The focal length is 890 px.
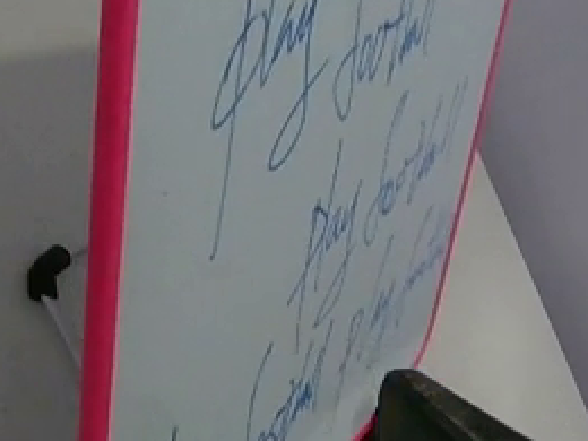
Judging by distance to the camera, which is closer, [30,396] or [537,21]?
[30,396]

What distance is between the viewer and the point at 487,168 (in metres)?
0.923

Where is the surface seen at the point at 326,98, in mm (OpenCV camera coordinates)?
(9, -38, 286)

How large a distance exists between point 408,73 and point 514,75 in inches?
22.34

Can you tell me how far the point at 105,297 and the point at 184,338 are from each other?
0.146 feet

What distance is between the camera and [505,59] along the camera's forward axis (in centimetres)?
89.7

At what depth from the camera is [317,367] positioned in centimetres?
35.6

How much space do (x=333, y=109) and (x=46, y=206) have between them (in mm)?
137

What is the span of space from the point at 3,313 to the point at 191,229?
13.3cm

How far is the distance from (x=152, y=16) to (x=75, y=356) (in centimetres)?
19.6

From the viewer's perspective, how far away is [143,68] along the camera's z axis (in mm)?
187

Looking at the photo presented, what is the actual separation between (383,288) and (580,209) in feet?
1.761

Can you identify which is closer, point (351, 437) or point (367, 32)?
point (367, 32)

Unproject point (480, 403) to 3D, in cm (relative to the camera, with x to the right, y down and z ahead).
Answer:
(13.6, 13.6, 67.3)

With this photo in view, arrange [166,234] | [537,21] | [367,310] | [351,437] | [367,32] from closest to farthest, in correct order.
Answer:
[166,234] → [367,32] → [367,310] → [351,437] → [537,21]

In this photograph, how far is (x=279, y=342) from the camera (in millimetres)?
306

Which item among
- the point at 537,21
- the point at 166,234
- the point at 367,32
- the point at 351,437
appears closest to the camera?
the point at 166,234

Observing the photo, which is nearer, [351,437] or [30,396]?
[30,396]

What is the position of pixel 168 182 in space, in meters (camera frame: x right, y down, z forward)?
(-0.030, -0.009, 0.209)

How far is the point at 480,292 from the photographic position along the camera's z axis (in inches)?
29.59

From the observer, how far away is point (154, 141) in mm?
199

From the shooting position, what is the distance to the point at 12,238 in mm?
342

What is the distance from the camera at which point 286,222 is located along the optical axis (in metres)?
0.284
